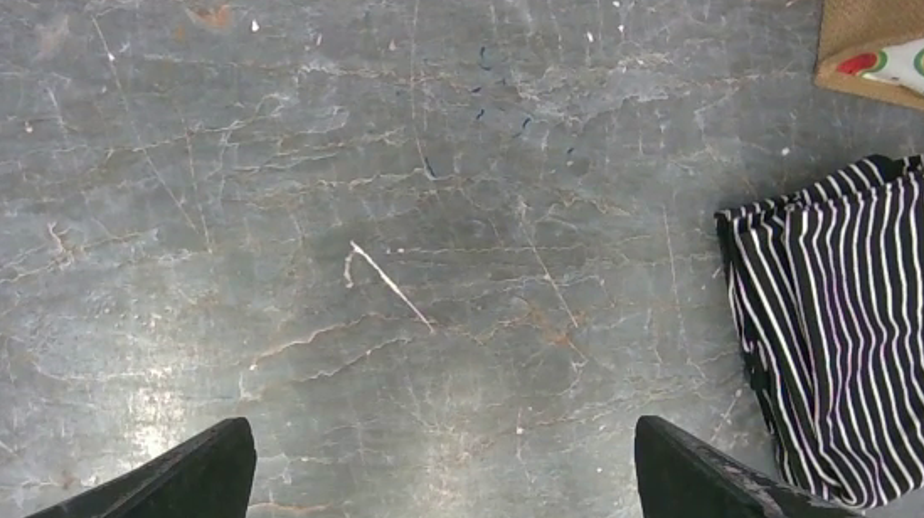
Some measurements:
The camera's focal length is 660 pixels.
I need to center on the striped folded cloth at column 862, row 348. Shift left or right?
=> Going by the photo, right.
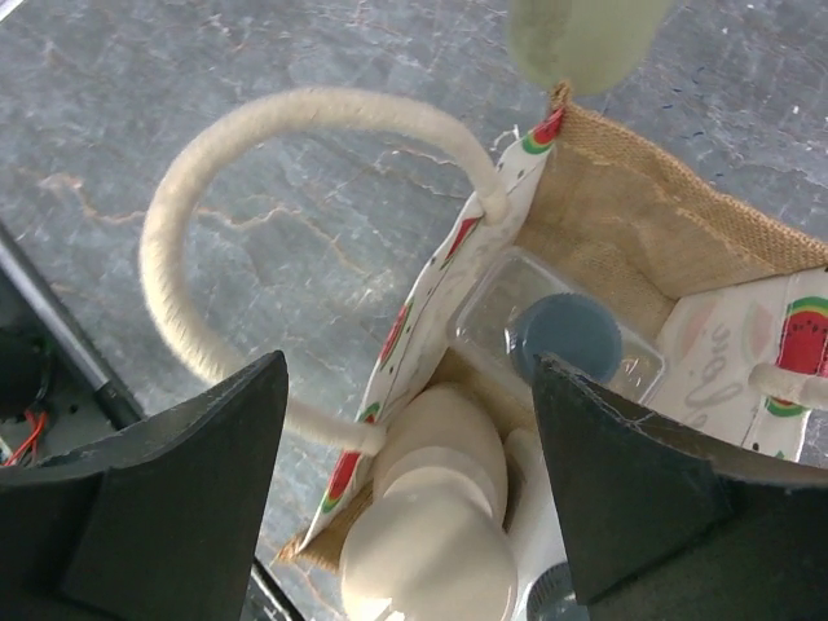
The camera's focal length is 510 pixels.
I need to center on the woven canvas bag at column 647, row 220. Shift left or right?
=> Going by the photo, right.
